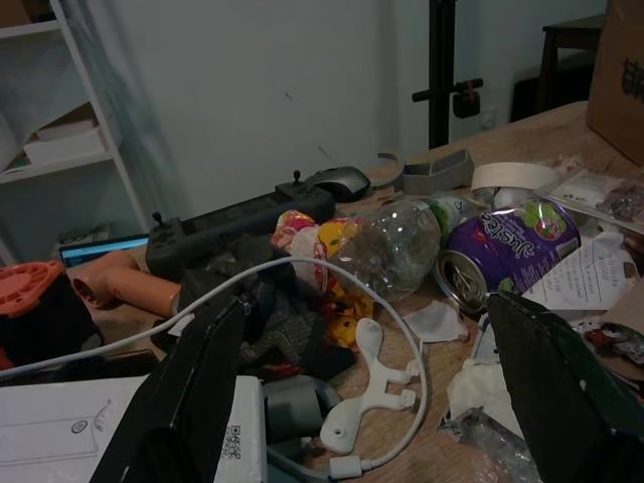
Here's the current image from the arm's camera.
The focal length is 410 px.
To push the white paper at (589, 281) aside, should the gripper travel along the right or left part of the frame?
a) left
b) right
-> b) right
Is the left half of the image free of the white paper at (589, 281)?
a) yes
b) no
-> a) yes
